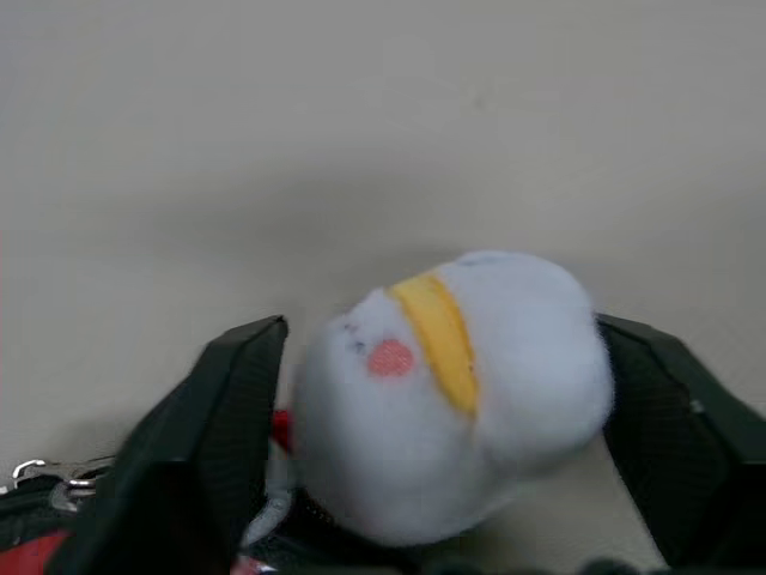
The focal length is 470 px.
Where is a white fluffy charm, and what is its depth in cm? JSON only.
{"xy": [448, 388], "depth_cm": 7.6}
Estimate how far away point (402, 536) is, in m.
0.08
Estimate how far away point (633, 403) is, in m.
0.08
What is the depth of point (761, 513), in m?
0.06
